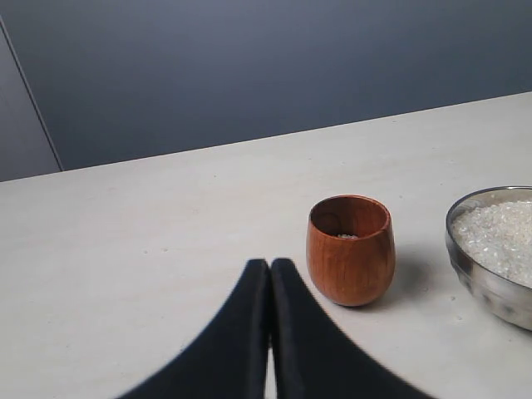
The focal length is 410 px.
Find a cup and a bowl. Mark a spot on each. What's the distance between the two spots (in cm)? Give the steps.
Cup: at (349, 250), depth ~ 31.7 cm
Bowl: at (486, 282), depth ~ 29.3 cm
Gap in the image plane ~ 9.4 cm
Depth gap = 31.7 - 29.3 = 2.4 cm
Straight-line distance = sqrt(gap in the image plane**2 + depth gap**2) = sqrt(9.4**2 + 2.4**2) = 9.7 cm
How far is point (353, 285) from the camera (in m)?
0.331
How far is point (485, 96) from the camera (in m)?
1.053
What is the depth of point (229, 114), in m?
0.962
